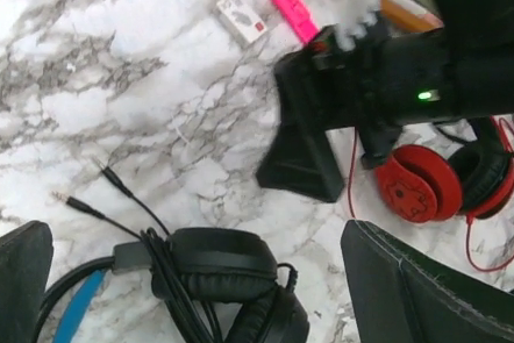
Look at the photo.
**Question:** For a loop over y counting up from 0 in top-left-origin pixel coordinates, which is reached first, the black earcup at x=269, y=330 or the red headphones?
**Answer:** The red headphones

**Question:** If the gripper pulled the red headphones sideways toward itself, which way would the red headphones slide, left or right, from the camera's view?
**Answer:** Left

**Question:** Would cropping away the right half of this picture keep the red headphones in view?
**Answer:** No

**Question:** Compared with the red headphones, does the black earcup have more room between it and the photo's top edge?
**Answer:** Yes

